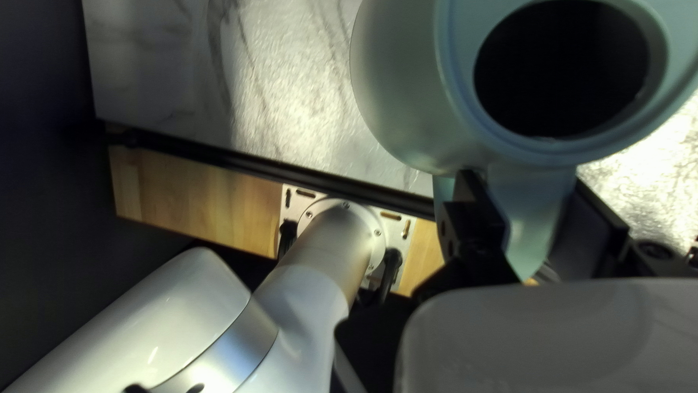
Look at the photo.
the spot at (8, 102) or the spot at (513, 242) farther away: The spot at (8, 102).
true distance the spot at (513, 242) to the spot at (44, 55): 24 inches.
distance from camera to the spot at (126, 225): 28 inches.
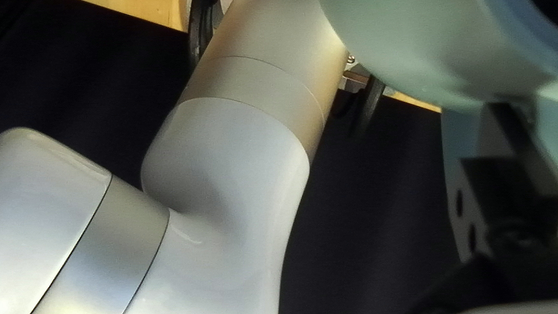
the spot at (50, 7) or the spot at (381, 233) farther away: The spot at (50, 7).
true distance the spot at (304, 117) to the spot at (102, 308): 7 inches.
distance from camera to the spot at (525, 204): 5 inches.
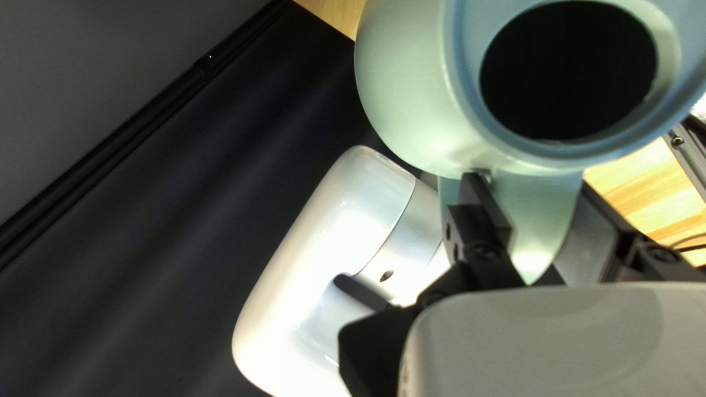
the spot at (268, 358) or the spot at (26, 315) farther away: The spot at (26, 315).
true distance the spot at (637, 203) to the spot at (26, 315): 31 inches.
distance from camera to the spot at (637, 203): 21 inches.
